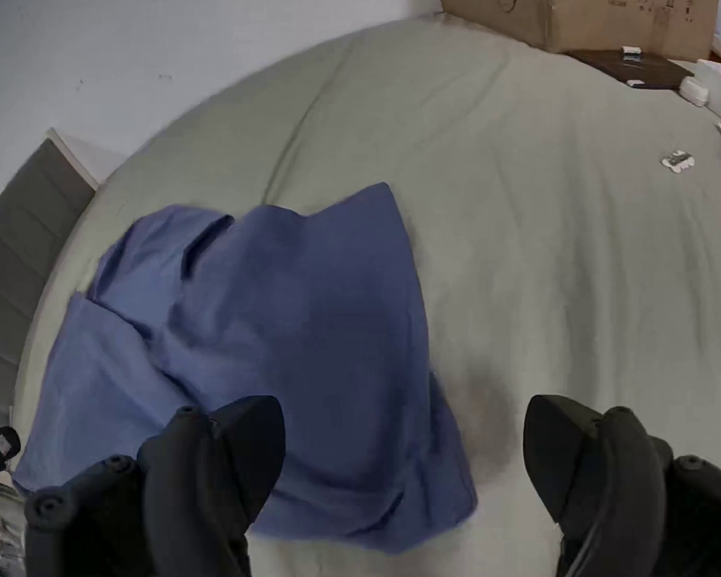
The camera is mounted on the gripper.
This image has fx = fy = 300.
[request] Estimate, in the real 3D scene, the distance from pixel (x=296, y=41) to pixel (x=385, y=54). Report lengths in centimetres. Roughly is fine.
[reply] 51 centimetres.
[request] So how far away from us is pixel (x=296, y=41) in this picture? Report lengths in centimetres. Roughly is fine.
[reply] 71 centimetres.
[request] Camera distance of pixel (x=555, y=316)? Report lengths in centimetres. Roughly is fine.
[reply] 13 centimetres.
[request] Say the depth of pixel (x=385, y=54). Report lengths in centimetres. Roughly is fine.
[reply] 44 centimetres.
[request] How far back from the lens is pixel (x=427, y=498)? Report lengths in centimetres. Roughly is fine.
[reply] 11 centimetres.
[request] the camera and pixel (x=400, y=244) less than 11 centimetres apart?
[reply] No.
